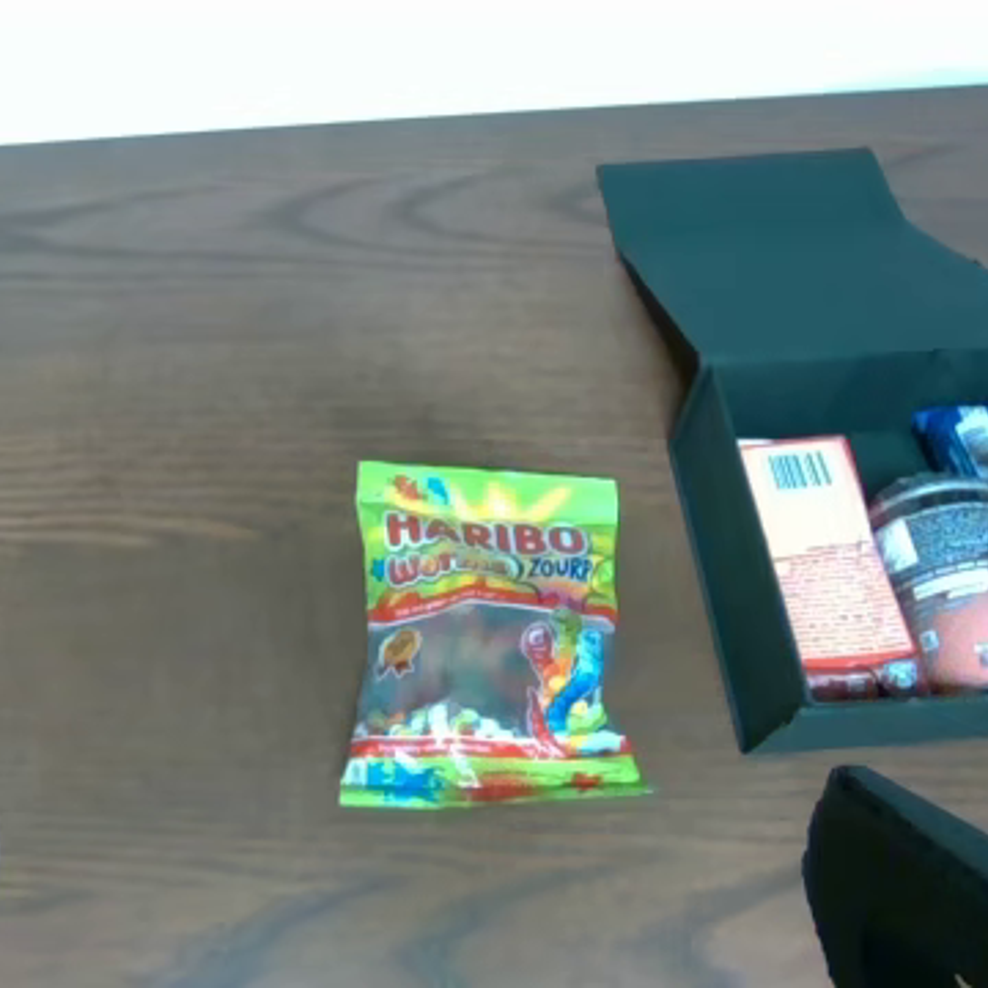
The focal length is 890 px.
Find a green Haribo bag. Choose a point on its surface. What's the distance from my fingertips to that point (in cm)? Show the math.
Where the fingertips would meet: at (383, 811), depth ~ 9.5 cm
Green Haribo bag: at (487, 632), depth ~ 43.4 cm
Ahead = object depth - fingertip depth = 43.4 - 9.5 = 33.9 cm
Right of the fingertips ~ 4.7 cm
Down from the fingertips ~ 3.2 cm
Distance = sqrt(ahead**2 + right**2 + down**2) = sqrt(33.9**2 + 4.7**2 + 3.2**2) = 34.4 cm
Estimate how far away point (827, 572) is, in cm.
42.3
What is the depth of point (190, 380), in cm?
56.2
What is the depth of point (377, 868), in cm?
41.7
